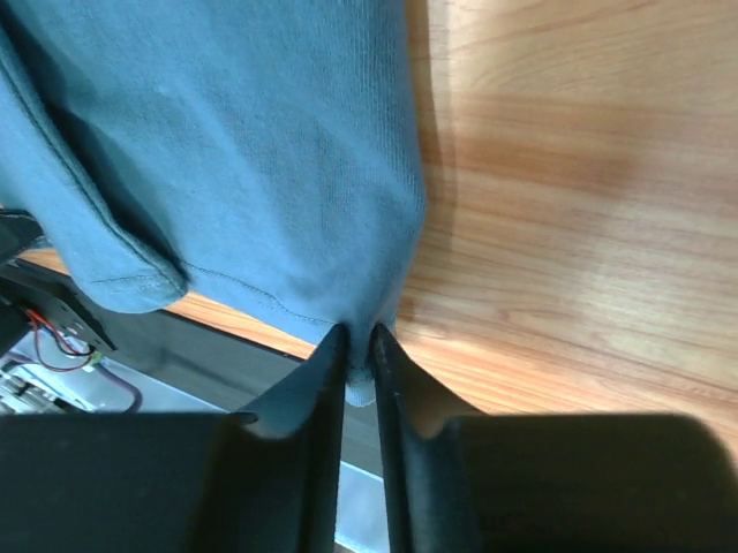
1. Work out how far the spot at (x=388, y=323) is from the camera's viewpoint. Answer in a sentence.
I'd estimate 14 centimeters.
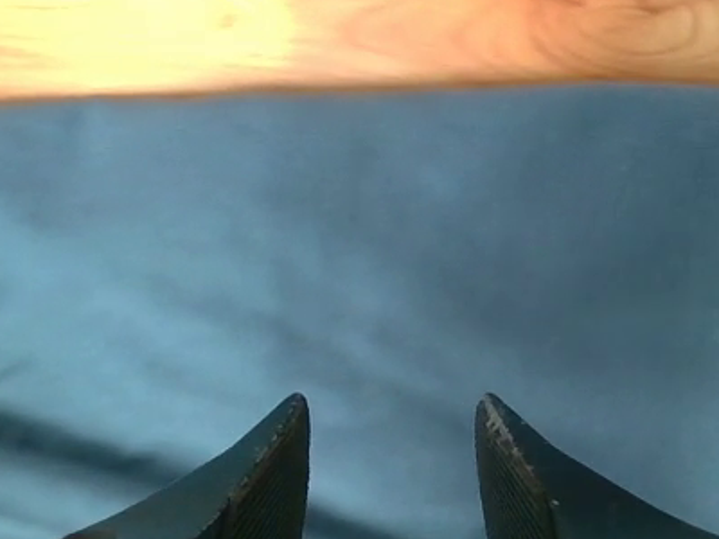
2. Work out how far the spot at (x=313, y=74) is from the camera's viewpoint. Answer in a sentence.
I'd estimate 16 centimeters.
